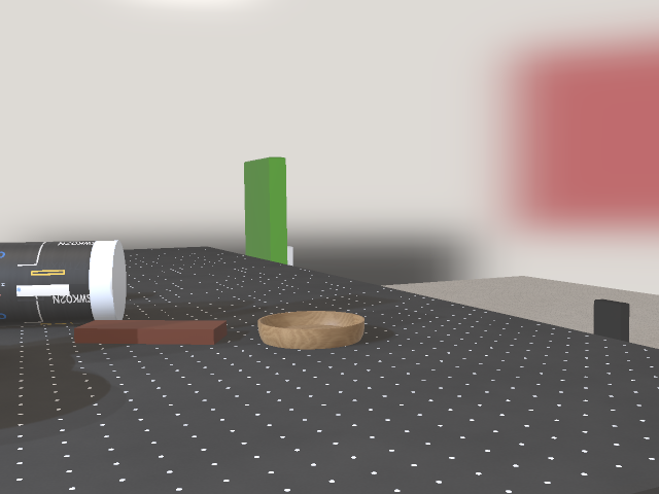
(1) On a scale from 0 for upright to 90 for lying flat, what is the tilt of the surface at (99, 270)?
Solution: Around 22 degrees.
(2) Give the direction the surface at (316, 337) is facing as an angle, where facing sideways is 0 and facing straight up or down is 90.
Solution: Around 6 degrees.
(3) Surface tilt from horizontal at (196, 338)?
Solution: Around 90 degrees.
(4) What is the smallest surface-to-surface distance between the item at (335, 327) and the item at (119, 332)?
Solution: Around 2.3 centimetres.
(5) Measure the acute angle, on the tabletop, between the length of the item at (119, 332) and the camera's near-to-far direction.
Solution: Around 84 degrees.
